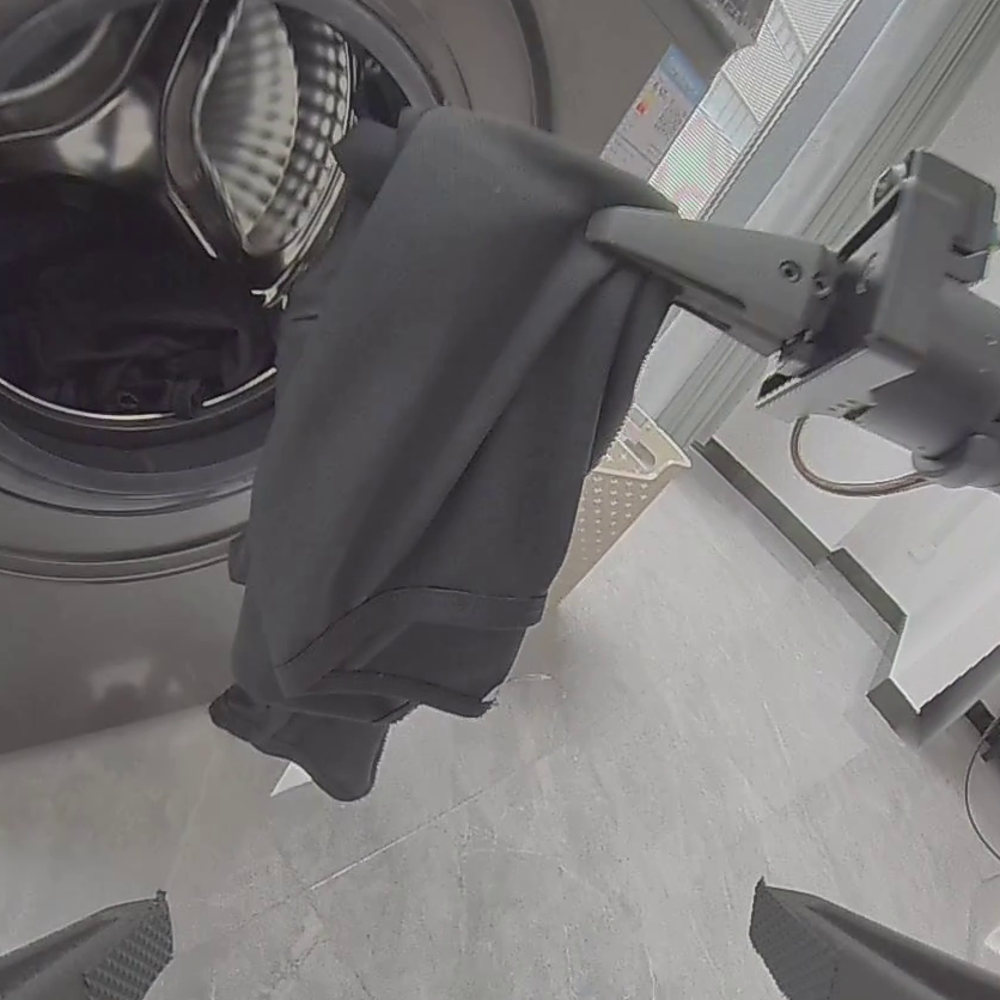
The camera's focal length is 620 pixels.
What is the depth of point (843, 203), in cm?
153.8
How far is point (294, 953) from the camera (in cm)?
50.2
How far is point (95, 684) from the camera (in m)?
0.490
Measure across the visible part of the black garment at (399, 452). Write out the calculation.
Actual span ≈ 10.5 cm
Endpoints: (275, 411), (576, 511)
Apparent span = √((576 - 275)² + (511 - 411)²) = 317 px
